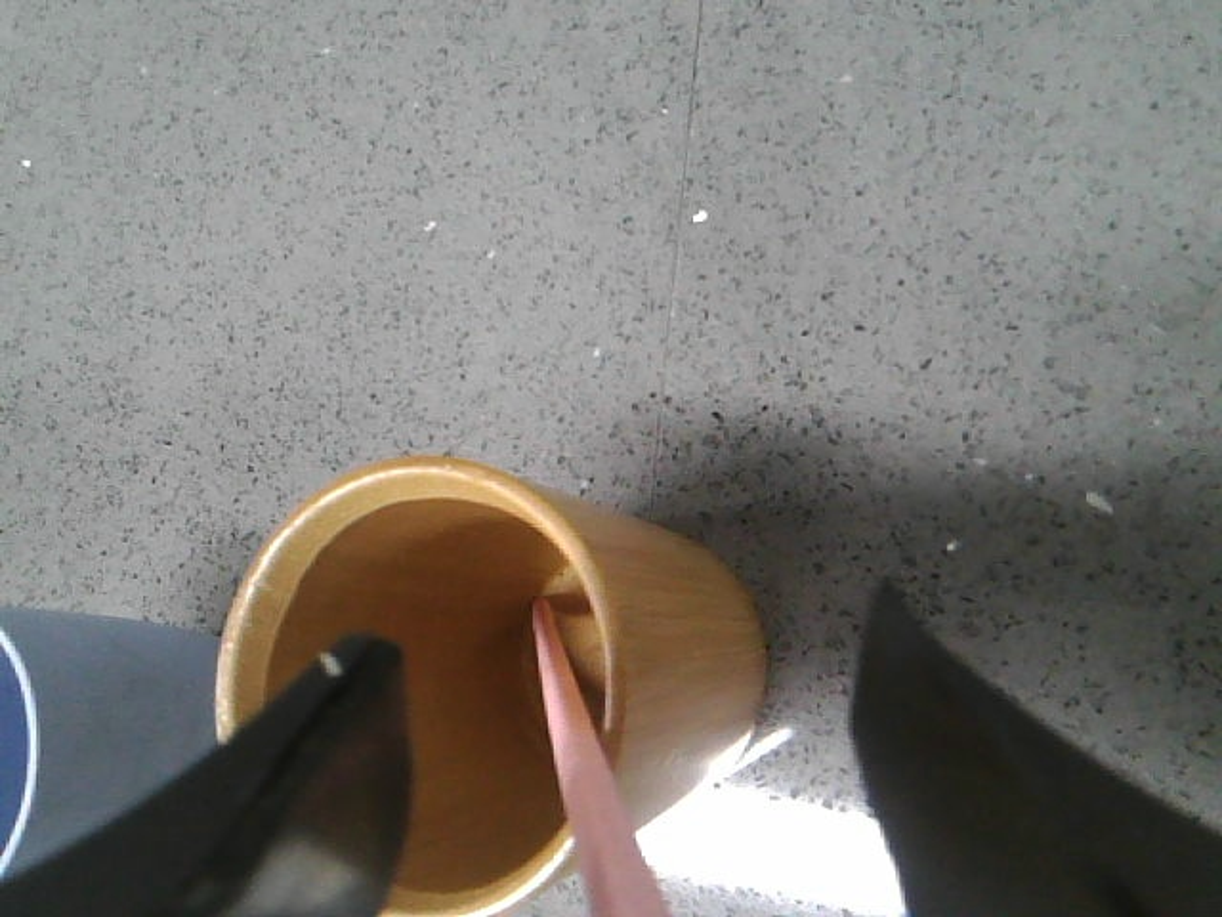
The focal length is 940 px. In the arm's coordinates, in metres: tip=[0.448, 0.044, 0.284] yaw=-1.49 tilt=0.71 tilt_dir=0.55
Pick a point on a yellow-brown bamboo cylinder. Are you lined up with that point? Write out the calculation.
Yellow-brown bamboo cylinder: at (659, 629)
Going straight down, the gripper lands at: (838, 686)
Error right in the picture ≈ -0.014 m
Error up in the picture ≈ 0.011 m
Picture right, in the arm's axes = (cos(yaw), sin(yaw)) = (cos(-1.49), sin(-1.49)) = (0.081, -0.997)
Picture up, in the arm's axes = (-sin(yaw), cos(yaw)) = (0.997, 0.081)
Move = error right × picture right + error up × picture up = -0.014 × (0.081, -0.997) + 0.011 × (0.997, 0.081) = (0.010, 0.015) m
Target = tip + move = (0.448, 0.044) + (0.010, 0.015) = (0.458, 0.059) m
Distance to move = √(0.010² + 0.015²) = 0.018 m
Lined up (within 0.02 m)? 0.018 < 0.02, so yes
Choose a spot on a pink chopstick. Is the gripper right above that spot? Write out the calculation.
Pink chopstick: at (577, 755)
Going straight down, the gripper lands at: (838, 686)
Error right in the picture ≈ -0.017 m
Error up in the picture ≈ -0.009 m
Picture right, in the arm's axes = (cos(yaw), sin(yaw)) = (cos(-1.49), sin(-1.49)) = (0.081, -0.997)
Picture up, in the arm's axes = (-sin(yaw), cos(yaw)) = (0.997, 0.081)
Move = error right × picture right + error up × picture up = -0.017 × (0.081, -0.997) + (-0.009) × (0.997, 0.081) = (-0.010, 0.016) m
Target = tip + move = (0.448, 0.044) + (-0.010, 0.016) = (0.438, 0.060) m
Distance to move = √((-0.010)² + 0.016²) = 0.019 m
Lined up (within 0.02 m)? 0.019 < 0.02, so yes
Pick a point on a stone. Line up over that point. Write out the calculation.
Stone: at (680, 287)
Going straight down, the gripper lands at: (838, 686)
Error right in the picture ≈ -0.039 m
Error up in the picture ≈ 0.126 m
Picture right, in the arm's axes = (cos(yaw), sin(yaw)) = (cos(-1.49), sin(-1.49)) = (0.081, -0.997)
Picture up, in the arm's axes = (-sin(yaw), cos(yaw)) = (0.997, 0.081)
Move = error right × picture right + error up × picture up = -0.039 × (0.081, -0.997) + 0.126 × (0.997, 0.081) = (0.122, 0.049) m
Target = tip + move = (0.448, 0.044) + (0.122, 0.049) = (0.570, 0.093) m
Distance to move = √(0.122² + 0.049²) = 0.131 m
Lined up before the move (within 0.02 m)? 0.131 ≥ 0.02, so no
